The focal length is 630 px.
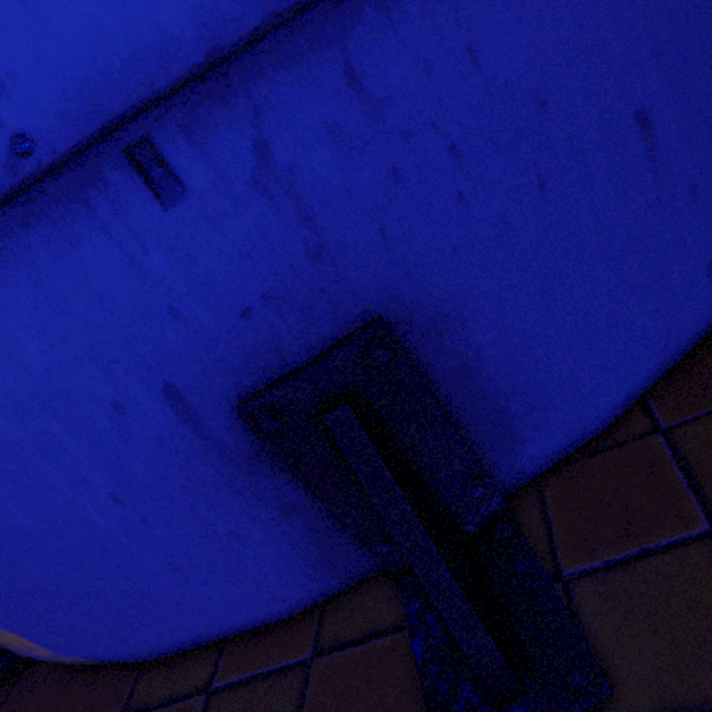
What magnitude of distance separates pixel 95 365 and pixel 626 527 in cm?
160

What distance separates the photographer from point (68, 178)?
1423 mm

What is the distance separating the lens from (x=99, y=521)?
6.52 feet

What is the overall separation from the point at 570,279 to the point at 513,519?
0.86 meters

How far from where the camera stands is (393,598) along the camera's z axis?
232 centimetres

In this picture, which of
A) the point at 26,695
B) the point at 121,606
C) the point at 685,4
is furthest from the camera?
the point at 26,695

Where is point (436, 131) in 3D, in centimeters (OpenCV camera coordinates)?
(21, -58, 155)

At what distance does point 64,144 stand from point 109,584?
1.51 metres

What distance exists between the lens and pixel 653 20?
1.69 metres

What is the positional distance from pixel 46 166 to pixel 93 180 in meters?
0.11

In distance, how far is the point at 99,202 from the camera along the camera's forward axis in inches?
57.4

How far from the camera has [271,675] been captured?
2.36 meters

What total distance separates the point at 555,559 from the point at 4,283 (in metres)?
1.76

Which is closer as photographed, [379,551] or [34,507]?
[34,507]

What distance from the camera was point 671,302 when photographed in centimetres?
219

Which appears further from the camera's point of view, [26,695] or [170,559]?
[26,695]

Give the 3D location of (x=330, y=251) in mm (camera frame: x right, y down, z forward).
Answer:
(-69, -278, 1611)

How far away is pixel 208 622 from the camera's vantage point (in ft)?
8.10

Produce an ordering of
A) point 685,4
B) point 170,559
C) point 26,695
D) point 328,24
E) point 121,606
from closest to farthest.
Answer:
point 328,24 < point 685,4 < point 170,559 < point 121,606 < point 26,695

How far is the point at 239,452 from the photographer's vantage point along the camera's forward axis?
1.89 metres

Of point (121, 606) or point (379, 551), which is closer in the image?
point (379, 551)

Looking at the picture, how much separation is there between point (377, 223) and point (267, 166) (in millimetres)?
324

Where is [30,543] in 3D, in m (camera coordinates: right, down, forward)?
(-1.02, 0.57, 2.07)
